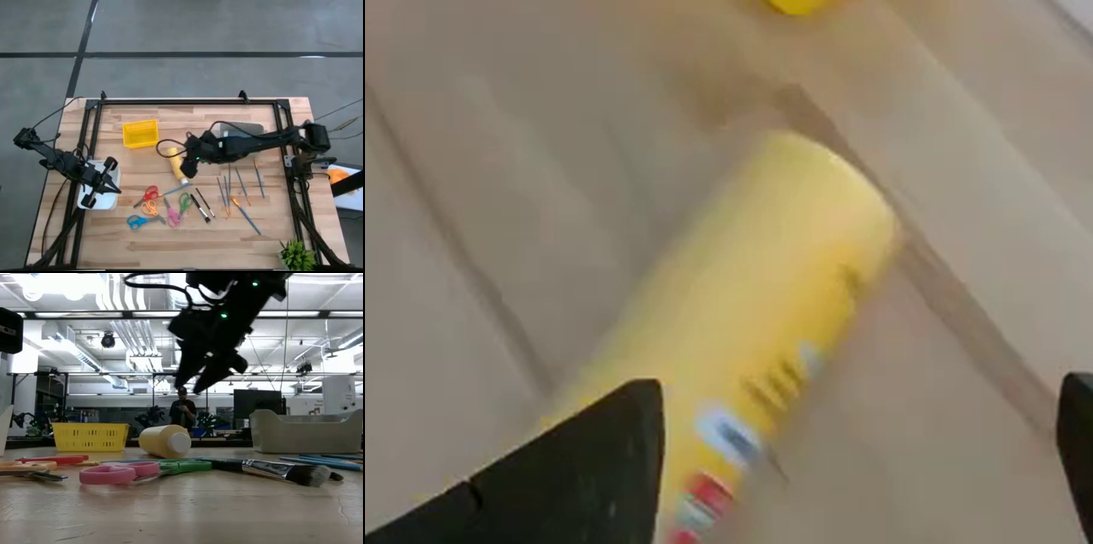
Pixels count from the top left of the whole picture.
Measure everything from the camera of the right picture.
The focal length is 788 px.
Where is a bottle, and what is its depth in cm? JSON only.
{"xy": [738, 341], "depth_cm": 18.4}
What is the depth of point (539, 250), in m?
0.240
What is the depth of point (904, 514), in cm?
21.3
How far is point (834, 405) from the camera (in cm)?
22.4
